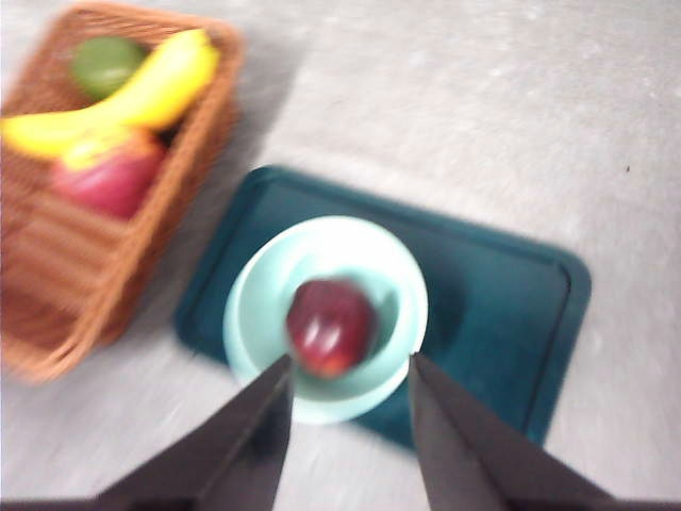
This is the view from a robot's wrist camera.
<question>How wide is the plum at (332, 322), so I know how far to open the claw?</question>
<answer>About 5.4 cm, judging by the image.</answer>
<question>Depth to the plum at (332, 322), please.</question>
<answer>28.0 cm, roughly.</answer>
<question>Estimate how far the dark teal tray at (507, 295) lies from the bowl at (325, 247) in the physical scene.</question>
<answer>They're about 12.5 cm apart.</answer>
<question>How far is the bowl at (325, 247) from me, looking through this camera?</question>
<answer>32.2 cm, roughly.</answer>
